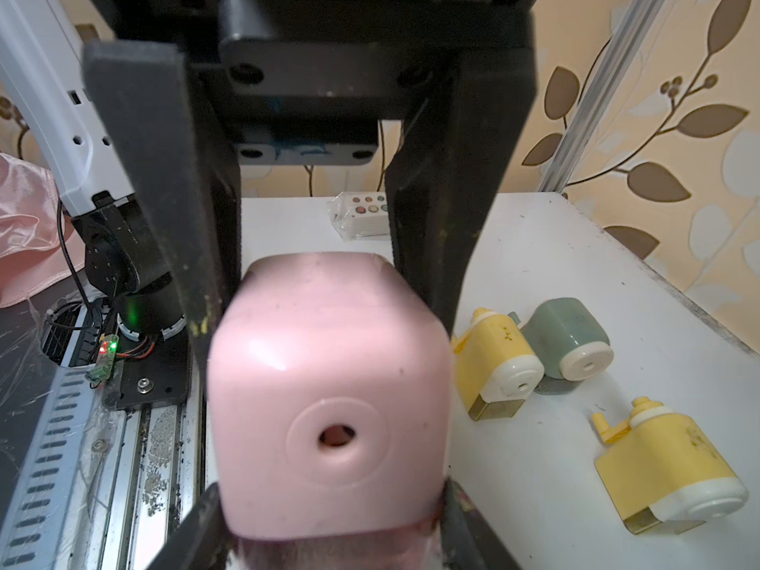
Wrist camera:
<question>the move, not forward, that aims the claw at the pink pencil sharpener near (329, 387)? Give it in centimeters.</question>
<answer>0.2 left, then 4.2 up</answer>
<question>From this vantage point, how far off is the pink pencil sharpener near (329, 387)? Give it in centimeters.</question>
<answer>7.1</answer>
